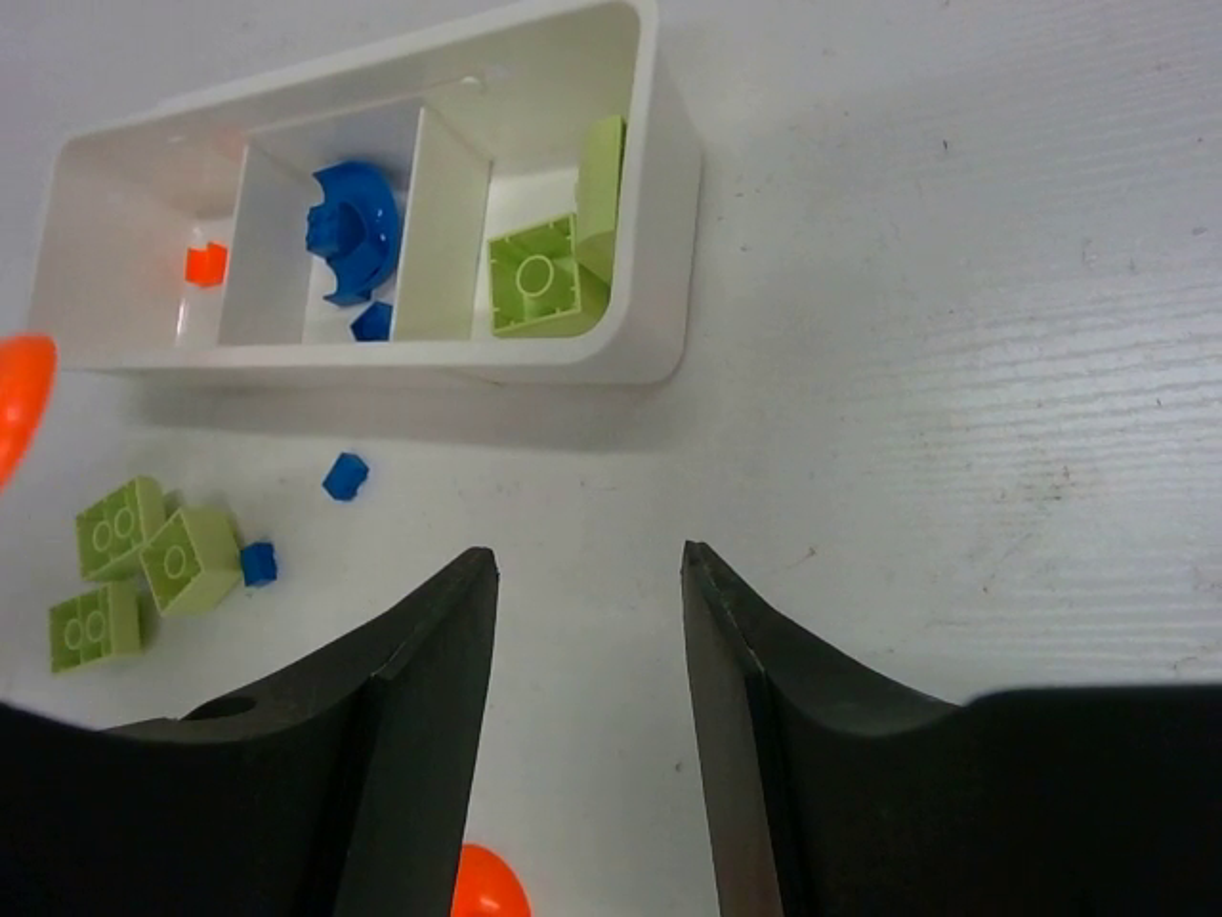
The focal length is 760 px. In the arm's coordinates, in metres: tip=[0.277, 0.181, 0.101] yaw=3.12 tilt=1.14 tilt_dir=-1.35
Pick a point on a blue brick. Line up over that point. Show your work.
Blue brick: at (350, 469)
Going straight down, the gripper lands at: (726, 578)
Error right in the picture ~ -0.141 m
Error up in the picture ~ 0.044 m
Picture right, in the arm's axes = (cos(yaw), sin(yaw)) = (cos(3.12), sin(3.12)) = (-1.000, 0.022)
Picture up, in the arm's axes = (-sin(yaw), cos(yaw)) = (-0.022, -1.000)
Move = error right * picture right + error up * picture up = -0.141 * (-1.000, 0.022) + 0.044 * (-0.022, -1.000) = (0.140, -0.047) m
Goal = tip + move = (0.277, 0.181) + (0.140, -0.047) = (0.417, 0.134) m
Distance to move = sqrt(0.140**2 + (-0.047)**2) = 0.148 m
Lined up already (within 0.02 m)? 0.148 >= 0.02, so no
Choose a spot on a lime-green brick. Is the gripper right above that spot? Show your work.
Lime-green brick: at (193, 564)
Going straight down, the gripper lands at: (726, 578)
Error right in the picture ~ -0.212 m
Error up in the picture ~ 0.010 m
Picture right, in the arm's axes = (cos(yaw), sin(yaw)) = (cos(3.12), sin(3.12)) = (-1.000, 0.022)
Picture up, in the arm's axes = (-sin(yaw), cos(yaw)) = (-0.022, -1.000)
Move = error right * picture right + error up * picture up = -0.212 * (-1.000, 0.022) + 0.010 * (-0.022, -1.000) = (0.212, -0.015) m
Goal = tip + move = (0.277, 0.181) + (0.212, -0.015) = (0.489, 0.166) m
Distance to move = sqrt(0.212**2 + (-0.015)**2) = 0.213 m
Lined up (within 0.02 m)? 0.213 >= 0.02, so no
